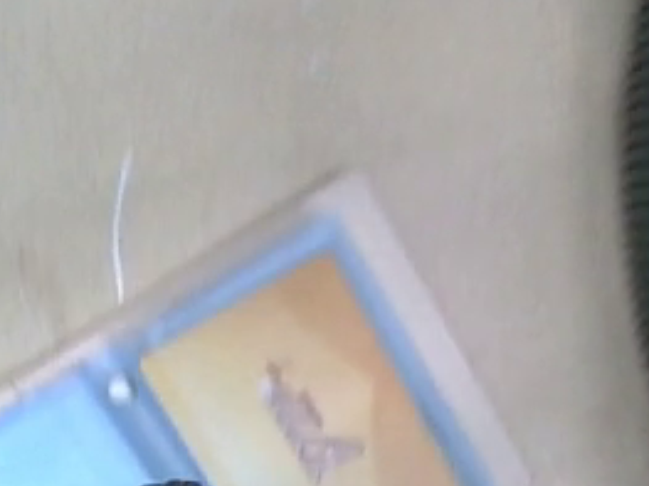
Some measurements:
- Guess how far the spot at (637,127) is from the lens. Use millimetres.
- around 297 millimetres
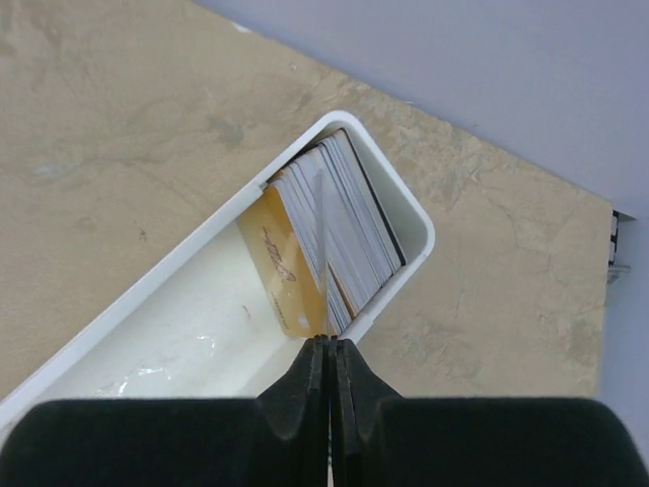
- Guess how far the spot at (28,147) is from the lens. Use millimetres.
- around 223 millimetres
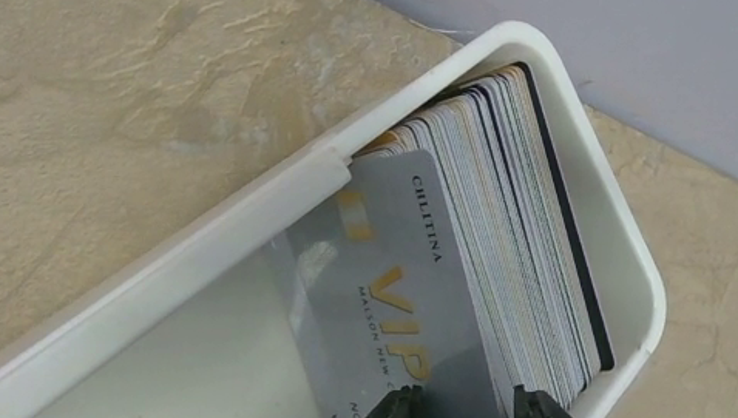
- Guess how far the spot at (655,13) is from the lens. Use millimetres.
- around 200 millimetres
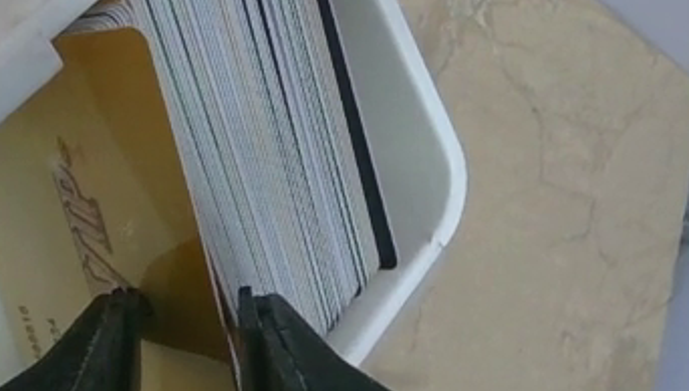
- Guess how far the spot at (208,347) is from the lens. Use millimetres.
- around 135 millimetres
